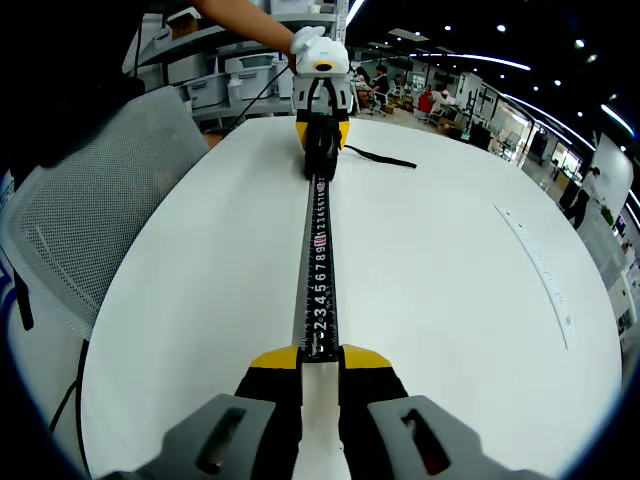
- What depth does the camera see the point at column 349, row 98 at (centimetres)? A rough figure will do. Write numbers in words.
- Twenty-eight centimetres.
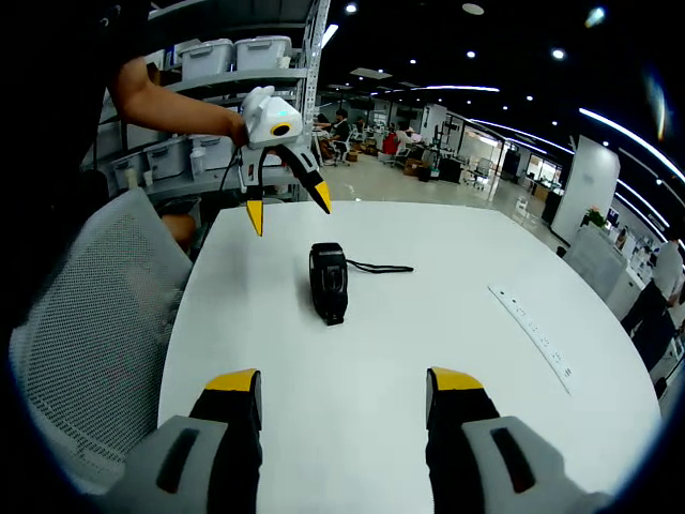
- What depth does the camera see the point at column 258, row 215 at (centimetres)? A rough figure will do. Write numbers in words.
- Thirty-one centimetres.
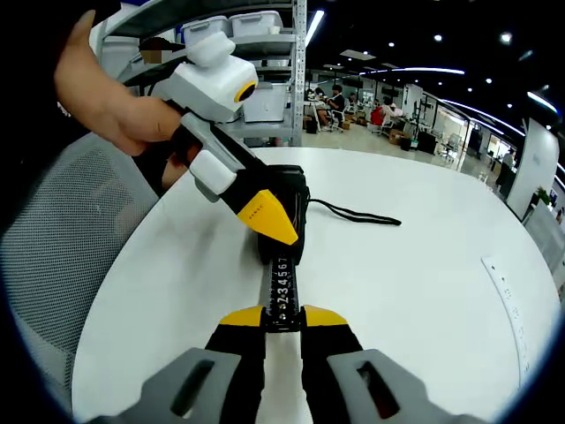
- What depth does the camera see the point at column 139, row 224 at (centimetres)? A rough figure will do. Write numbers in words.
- Twenty-four centimetres.
